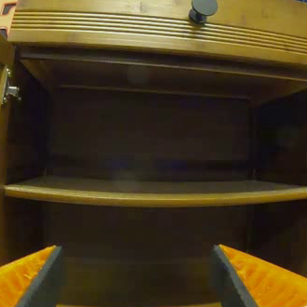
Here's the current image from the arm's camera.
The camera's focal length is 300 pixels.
Measured point to point, the shoe cabinet at (171,35) and the drawer knob at (201,8) are 6.2 cm apart.
The z-distance from the camera to the shoe cabinet at (171,35) is 38.4 cm.
In the depth comparison of the drawer knob at (201,8) and the spot at pixel (23,226), the closer one is the drawer knob at (201,8).
In camera coordinates, the spot at pixel (150,37) has a depth of 37.9 cm.
The depth of the spot at pixel (194,100) is 70.1 cm.
By my estimate, the spot at pixel (220,252) is 14.4 cm from the camera.
